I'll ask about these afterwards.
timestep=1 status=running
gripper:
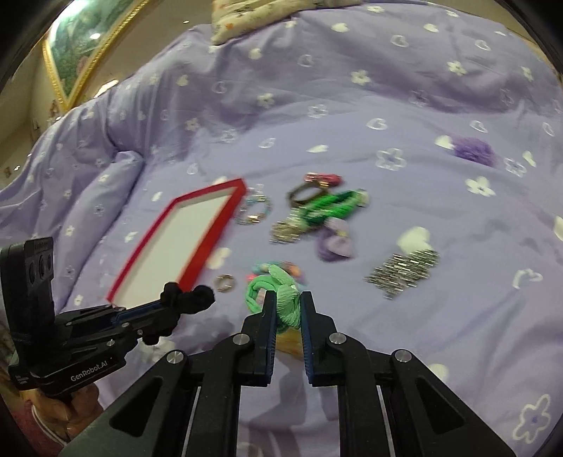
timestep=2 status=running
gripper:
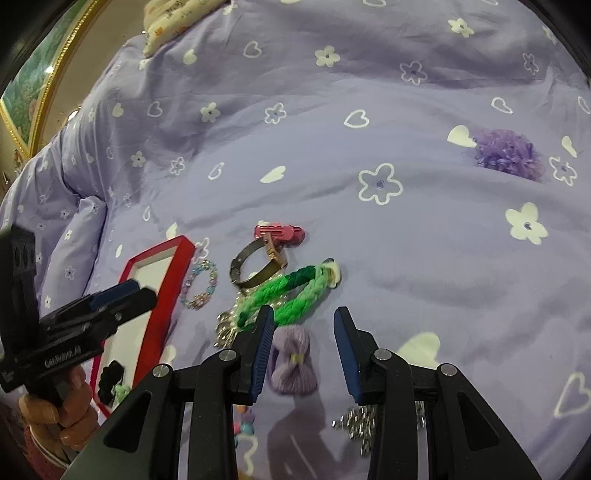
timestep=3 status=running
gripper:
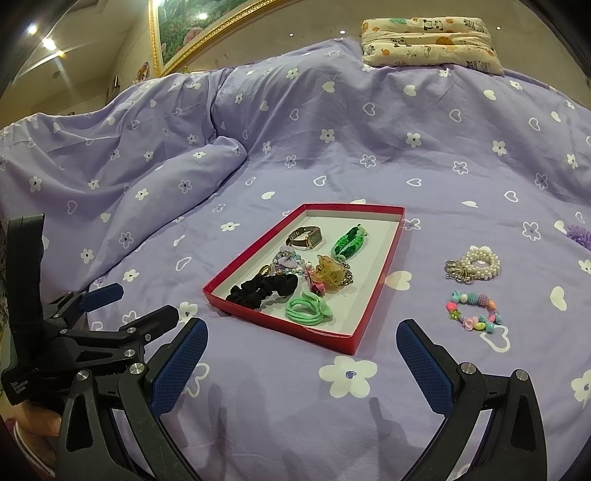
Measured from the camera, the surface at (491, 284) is 20.7 cm away.
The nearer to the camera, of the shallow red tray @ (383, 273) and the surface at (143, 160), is the shallow red tray @ (383, 273).
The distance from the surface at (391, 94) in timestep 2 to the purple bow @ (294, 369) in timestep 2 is 36.3 cm.
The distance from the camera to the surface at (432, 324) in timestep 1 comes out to 13.4 cm.
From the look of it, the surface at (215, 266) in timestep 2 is 25.7 cm from the camera.
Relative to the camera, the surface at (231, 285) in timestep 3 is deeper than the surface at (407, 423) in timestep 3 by 21.9 cm.
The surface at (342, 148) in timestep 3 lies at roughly 57.1 cm from the camera.
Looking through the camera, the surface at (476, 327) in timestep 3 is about 16.8 cm away.
